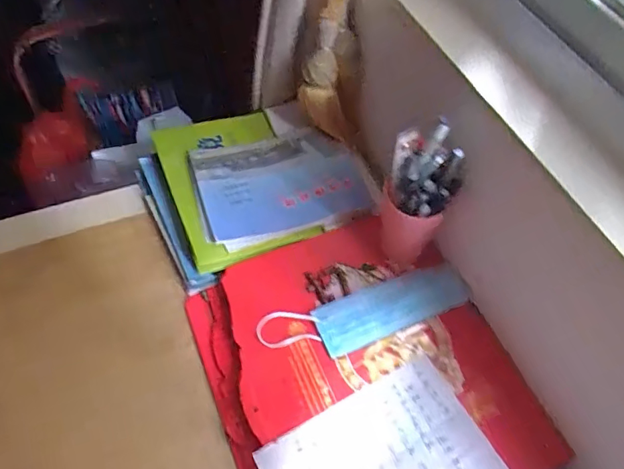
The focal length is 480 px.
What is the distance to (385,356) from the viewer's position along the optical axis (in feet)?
1.708

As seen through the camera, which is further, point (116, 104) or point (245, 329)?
point (116, 104)

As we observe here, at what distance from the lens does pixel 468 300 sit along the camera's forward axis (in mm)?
551

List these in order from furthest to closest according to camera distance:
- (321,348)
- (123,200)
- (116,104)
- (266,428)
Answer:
1. (116,104)
2. (123,200)
3. (321,348)
4. (266,428)

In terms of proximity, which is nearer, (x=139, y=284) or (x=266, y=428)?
(x=266, y=428)

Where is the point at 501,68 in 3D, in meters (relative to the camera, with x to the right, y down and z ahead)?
(0.192, -0.168, 0.490)

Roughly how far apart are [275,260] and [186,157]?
20.3 centimetres

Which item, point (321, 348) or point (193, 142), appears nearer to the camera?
point (321, 348)

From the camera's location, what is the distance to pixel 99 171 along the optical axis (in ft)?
2.550

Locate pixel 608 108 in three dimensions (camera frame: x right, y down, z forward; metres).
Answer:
(0.289, -0.123, 0.471)

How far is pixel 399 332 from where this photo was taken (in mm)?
537

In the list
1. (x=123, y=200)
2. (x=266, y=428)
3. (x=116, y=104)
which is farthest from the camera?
(x=116, y=104)

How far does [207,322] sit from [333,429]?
0.188 m

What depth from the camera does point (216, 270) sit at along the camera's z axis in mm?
575

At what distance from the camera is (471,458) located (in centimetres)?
46.3

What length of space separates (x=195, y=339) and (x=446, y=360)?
282 mm

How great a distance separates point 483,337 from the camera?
20.98 inches

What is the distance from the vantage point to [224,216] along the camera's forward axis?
1.949ft

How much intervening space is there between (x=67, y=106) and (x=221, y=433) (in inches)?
28.78

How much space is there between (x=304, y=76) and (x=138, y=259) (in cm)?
31.1

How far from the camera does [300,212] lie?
60.8 cm

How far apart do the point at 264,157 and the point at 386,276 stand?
0.226 m

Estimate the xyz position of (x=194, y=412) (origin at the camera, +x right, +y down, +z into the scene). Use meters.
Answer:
(-0.125, 0.188, 0.514)
